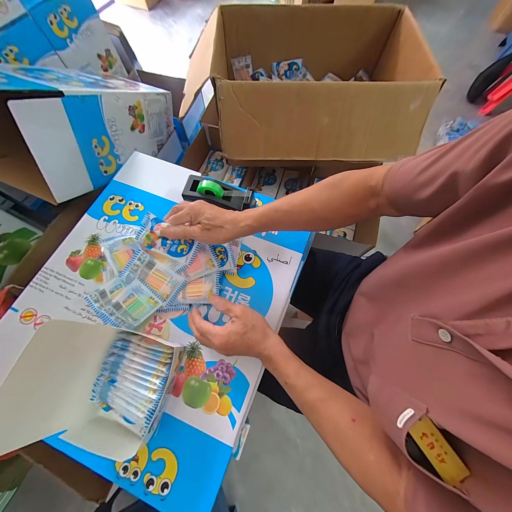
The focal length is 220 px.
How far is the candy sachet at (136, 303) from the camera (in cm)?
39.8
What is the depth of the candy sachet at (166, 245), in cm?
37.7
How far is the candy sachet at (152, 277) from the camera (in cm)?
39.9
